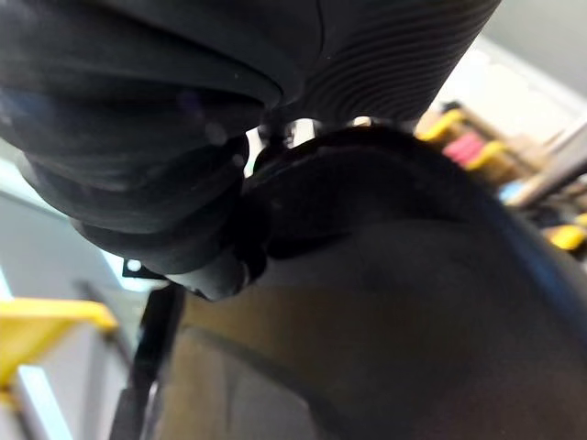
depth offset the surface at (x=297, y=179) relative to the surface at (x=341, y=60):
3 centimetres.
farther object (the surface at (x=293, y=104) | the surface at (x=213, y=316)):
The surface at (x=213, y=316).
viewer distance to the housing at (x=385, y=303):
10 centimetres.
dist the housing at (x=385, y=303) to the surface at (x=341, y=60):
8 centimetres.
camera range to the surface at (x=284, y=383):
10 centimetres.
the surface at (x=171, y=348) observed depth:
17 centimetres.
